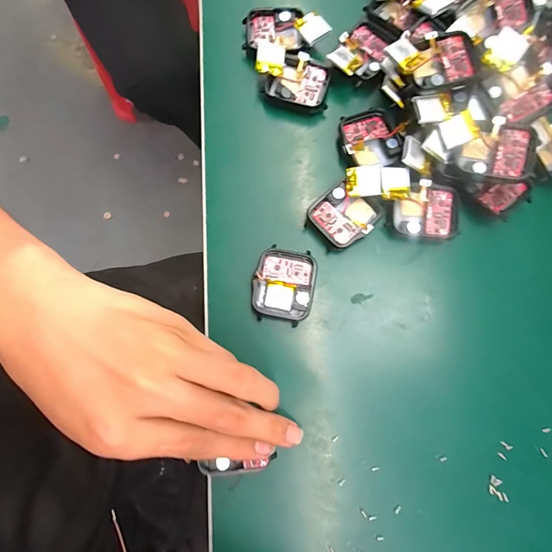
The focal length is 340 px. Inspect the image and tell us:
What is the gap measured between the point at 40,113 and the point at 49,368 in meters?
1.236

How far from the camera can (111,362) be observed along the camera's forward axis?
5.98 inches

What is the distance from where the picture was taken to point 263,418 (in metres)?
0.181

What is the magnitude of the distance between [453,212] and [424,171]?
0.033 m

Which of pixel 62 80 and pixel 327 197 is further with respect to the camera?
pixel 62 80

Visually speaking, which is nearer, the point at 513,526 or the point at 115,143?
the point at 513,526

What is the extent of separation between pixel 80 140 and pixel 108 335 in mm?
1132

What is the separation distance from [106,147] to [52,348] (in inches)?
41.50

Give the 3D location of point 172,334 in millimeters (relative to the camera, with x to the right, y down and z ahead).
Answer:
(-52, 30, 171)

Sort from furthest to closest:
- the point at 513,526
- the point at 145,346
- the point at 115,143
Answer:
the point at 115,143, the point at 513,526, the point at 145,346

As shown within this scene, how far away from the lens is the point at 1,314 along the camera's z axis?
0.532ft

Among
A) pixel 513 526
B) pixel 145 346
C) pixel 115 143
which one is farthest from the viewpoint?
pixel 115 143

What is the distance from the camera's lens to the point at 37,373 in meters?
0.152

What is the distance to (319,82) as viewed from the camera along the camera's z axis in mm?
240

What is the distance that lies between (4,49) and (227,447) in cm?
142.6

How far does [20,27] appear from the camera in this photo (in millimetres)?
1050

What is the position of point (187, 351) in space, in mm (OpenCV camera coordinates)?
(-43, 37, 166)

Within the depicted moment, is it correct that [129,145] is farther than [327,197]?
Yes

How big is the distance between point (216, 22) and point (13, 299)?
25.7 centimetres

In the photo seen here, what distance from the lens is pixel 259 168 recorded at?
10.91 inches

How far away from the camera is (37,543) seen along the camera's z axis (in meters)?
0.278

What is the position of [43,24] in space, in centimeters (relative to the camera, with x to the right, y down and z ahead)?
(-72.0, -77.8, 104.5)

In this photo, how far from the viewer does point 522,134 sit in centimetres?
20.6
